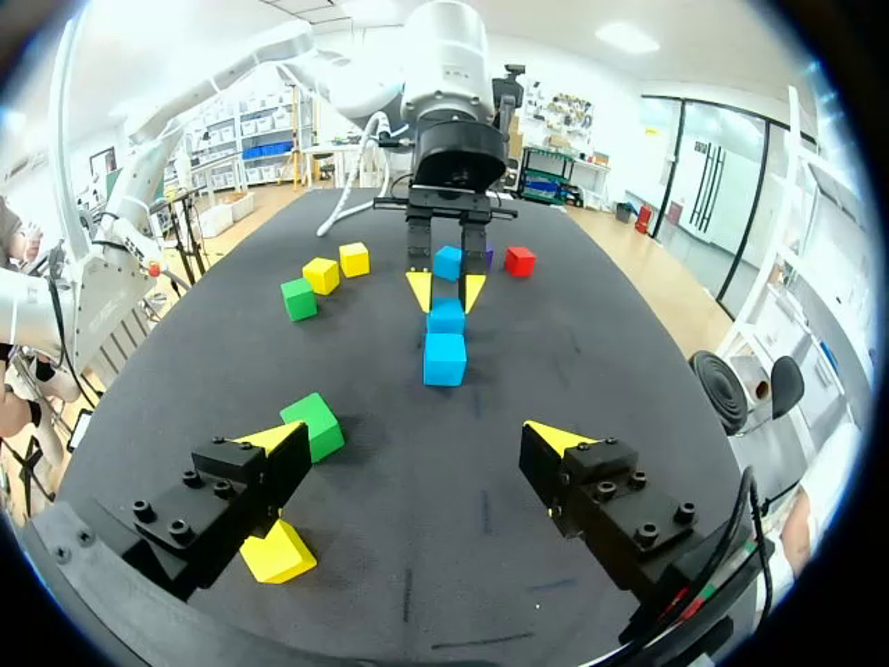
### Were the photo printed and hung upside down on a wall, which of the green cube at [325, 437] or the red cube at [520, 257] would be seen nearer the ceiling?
the green cube

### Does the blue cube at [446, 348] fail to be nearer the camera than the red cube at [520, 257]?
no

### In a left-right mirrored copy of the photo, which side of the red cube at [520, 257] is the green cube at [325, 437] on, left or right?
right

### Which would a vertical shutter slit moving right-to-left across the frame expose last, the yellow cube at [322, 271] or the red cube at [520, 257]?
the yellow cube

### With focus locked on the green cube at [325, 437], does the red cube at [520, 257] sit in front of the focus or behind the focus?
behind the focus

